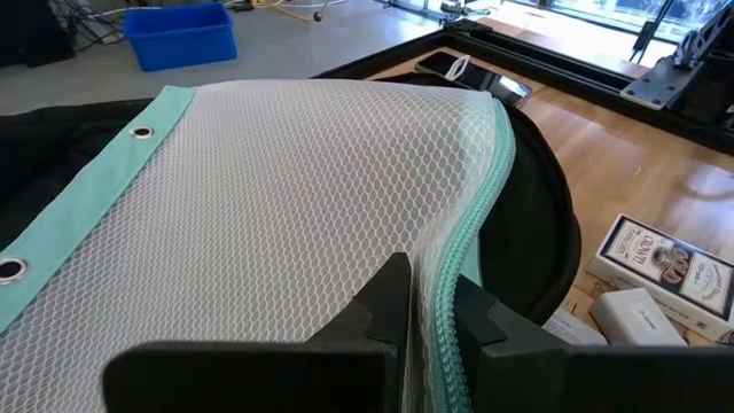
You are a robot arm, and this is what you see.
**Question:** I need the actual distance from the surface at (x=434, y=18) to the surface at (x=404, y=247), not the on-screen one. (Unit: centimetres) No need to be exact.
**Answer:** around 309cm

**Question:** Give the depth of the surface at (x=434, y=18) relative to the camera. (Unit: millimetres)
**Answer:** around 2819mm

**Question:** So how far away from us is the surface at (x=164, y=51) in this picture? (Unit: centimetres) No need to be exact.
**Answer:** around 210cm

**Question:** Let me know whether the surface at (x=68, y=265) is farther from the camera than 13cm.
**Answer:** yes

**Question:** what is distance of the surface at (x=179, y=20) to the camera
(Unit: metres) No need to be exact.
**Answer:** around 2.29m

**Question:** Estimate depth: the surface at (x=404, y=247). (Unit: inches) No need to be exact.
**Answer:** around 6in

